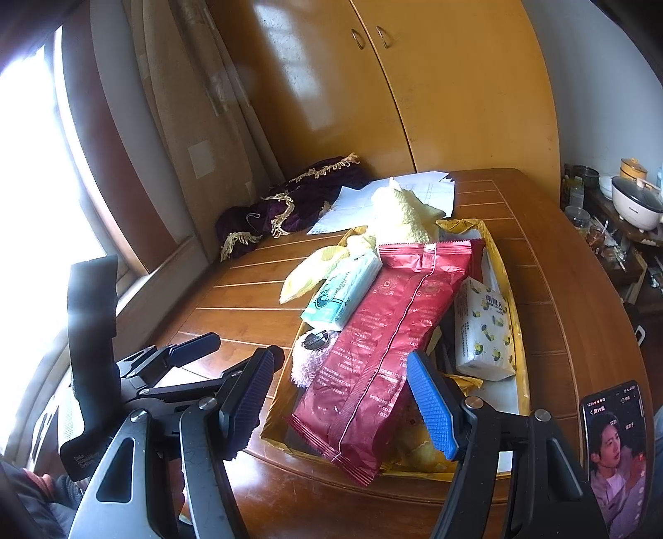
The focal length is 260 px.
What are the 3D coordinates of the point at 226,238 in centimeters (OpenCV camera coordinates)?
(-26.4, -11.1, 55.6)

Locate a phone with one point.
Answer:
[617, 452]

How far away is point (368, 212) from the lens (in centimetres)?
50.7

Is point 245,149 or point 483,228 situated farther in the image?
point 245,149

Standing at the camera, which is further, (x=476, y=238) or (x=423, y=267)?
(x=476, y=238)

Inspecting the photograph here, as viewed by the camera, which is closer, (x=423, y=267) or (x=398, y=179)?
(x=423, y=267)

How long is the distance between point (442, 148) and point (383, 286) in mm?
550

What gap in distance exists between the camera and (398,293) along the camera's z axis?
0.18 m

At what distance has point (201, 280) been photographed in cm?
54.8

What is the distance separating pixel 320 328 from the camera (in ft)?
0.70

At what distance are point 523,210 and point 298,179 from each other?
0.55m

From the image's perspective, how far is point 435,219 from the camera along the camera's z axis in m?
0.24

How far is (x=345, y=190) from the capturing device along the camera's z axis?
2.070 feet

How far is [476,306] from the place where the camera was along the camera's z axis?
0.17m

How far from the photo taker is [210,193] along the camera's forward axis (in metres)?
0.54

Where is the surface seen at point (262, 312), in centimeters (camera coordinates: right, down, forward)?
(-11.1, 4.0, 36.1)

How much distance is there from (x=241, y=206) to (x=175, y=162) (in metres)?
0.22

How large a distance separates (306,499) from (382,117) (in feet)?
2.43
